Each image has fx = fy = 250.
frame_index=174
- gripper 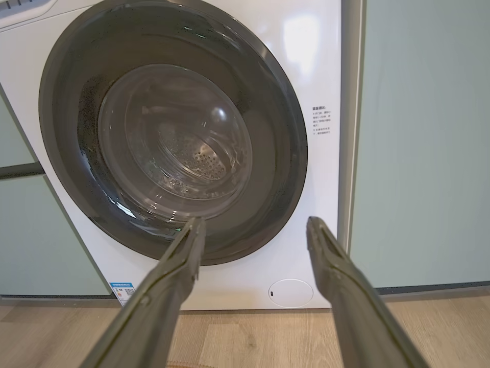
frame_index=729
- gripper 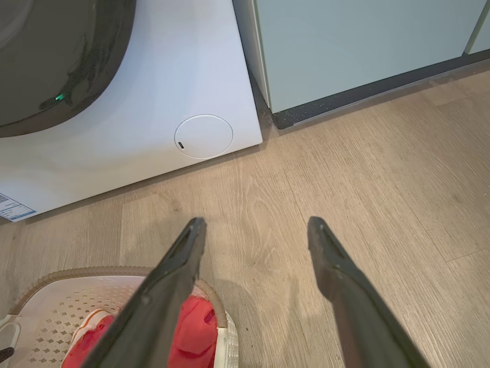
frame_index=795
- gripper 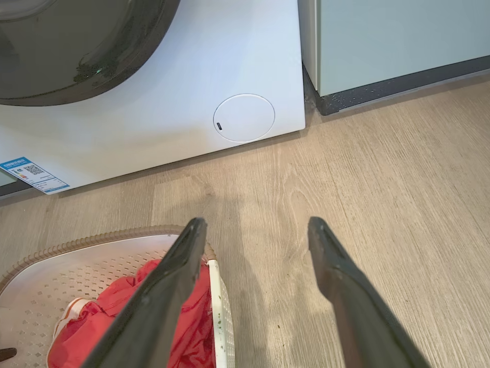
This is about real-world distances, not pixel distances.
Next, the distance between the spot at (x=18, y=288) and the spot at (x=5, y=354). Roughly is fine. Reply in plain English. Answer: I get 3in.
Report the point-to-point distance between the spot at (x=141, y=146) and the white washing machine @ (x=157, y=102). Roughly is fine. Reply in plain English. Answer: It comes to 4in.
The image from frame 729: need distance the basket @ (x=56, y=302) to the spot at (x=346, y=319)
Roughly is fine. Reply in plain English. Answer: Just about 17in.
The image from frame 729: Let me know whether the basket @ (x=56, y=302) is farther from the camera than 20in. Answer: No.
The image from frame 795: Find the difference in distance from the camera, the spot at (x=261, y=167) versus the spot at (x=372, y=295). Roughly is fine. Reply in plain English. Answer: Roughly 17in farther from the camera.
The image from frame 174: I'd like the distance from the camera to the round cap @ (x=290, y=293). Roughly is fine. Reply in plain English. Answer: Approximately 25in.
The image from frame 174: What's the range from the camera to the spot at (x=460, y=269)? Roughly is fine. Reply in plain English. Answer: 23in.
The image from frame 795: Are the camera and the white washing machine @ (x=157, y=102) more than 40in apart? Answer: No.
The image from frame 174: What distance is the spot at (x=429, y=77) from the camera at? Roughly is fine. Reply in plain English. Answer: Maybe 16in.
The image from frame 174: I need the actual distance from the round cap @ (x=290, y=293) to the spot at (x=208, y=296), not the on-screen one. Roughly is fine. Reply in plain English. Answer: ~8in
